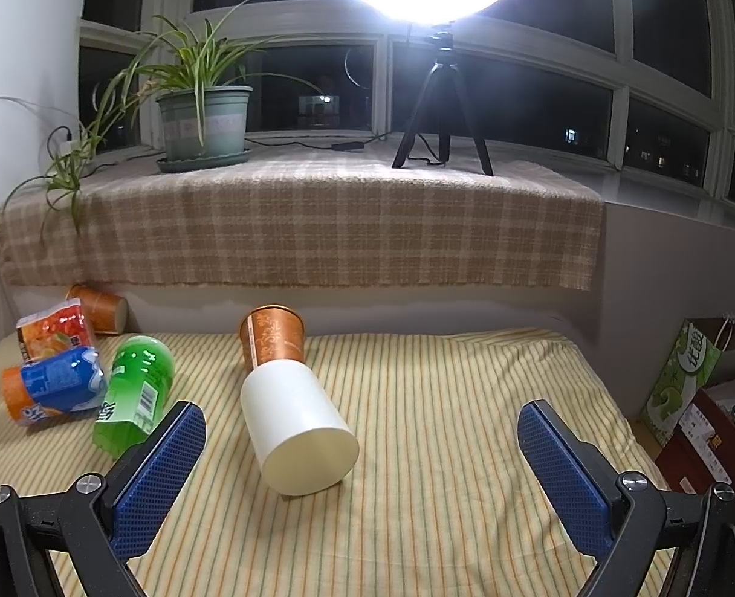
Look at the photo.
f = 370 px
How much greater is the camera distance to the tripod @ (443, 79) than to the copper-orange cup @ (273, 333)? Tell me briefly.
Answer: About 7.3 cm further away.
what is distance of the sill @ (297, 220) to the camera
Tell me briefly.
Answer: About 41.4 cm.
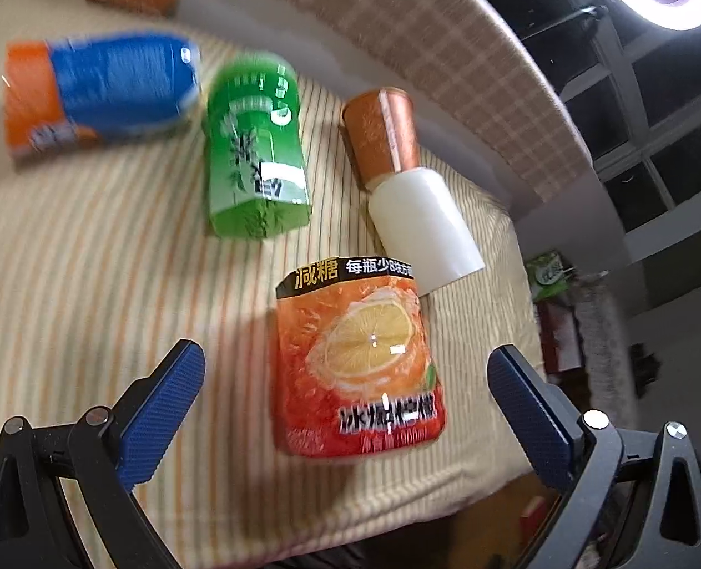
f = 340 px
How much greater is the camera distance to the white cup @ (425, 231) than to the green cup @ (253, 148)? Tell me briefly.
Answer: About 8.5 cm further away.
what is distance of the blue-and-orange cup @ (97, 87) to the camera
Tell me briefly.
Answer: About 11.8 cm.
